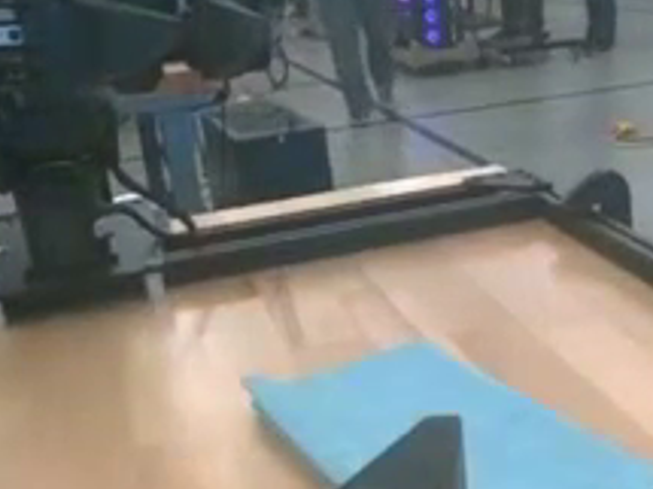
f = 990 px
For this image, is the camera closer to point [590, 426] or not, when compared with point [375, 153]? Reply YES or NO.
YES
Point [414, 56] farther than point [423, 290] by (centimeters)? Round it.
By about 499 centimetres.
Given 20 centimetres, is point [89, 41] nearer the camera than that? Reply YES or NO.
NO
What's the depth of point [499, 429] in this frame (centimeters)? Round it.
46 centimetres or so.
